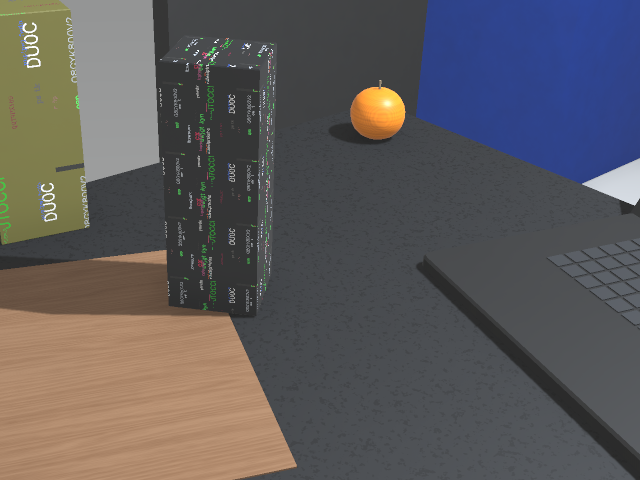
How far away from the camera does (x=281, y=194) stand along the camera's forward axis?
2.917 ft

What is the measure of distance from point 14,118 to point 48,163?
0.050 m

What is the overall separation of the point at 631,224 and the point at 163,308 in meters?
0.446

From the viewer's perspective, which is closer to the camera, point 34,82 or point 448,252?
point 34,82

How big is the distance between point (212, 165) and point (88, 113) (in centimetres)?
237.7

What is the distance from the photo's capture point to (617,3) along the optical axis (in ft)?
7.605

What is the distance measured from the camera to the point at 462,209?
878mm

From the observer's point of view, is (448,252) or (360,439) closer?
(360,439)

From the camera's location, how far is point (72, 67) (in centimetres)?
73.6

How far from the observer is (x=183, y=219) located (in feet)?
2.166

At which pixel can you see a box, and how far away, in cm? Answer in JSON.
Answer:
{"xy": [218, 171], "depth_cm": 63.8}

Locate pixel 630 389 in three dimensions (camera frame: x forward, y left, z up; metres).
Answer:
(0.616, -0.215, -0.104)

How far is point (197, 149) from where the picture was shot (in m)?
0.632

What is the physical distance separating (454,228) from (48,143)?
0.375 meters

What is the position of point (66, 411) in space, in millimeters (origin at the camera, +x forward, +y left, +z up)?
(585, 167, -113)

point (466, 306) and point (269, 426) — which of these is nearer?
point (269, 426)

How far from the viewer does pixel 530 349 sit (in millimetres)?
653

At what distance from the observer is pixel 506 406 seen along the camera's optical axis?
2.010ft
